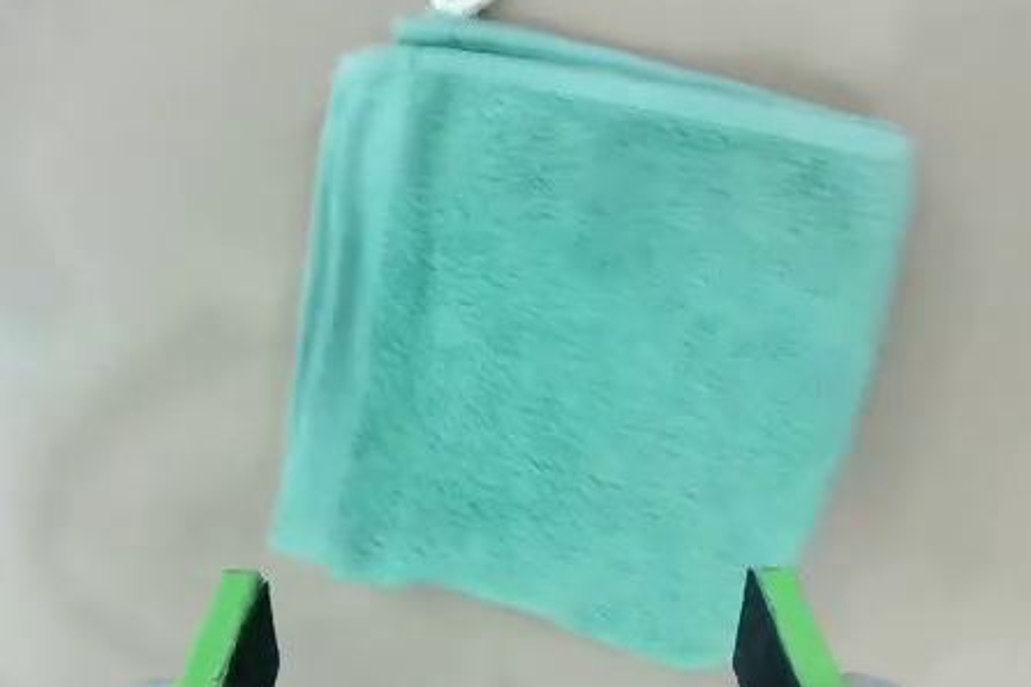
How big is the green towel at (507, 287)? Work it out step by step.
Actual size ≈ 17.9 cm
Edges: (311, 235), (868, 383)
Size in the image = √((868 − 311)² + (383 − 235)²) = 576 px
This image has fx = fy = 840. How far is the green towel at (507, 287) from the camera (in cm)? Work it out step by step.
Distance = focal length × actual size / size in the image = 840 × 17.9 / 576 = 26.1 cm
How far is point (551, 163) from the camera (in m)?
0.245
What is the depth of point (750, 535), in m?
0.246
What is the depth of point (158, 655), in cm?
36.7
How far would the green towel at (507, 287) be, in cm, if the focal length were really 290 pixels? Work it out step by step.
Distance = focal length × actual size / size in the image = 290 × 17.9 / 576 = 9.0 cm
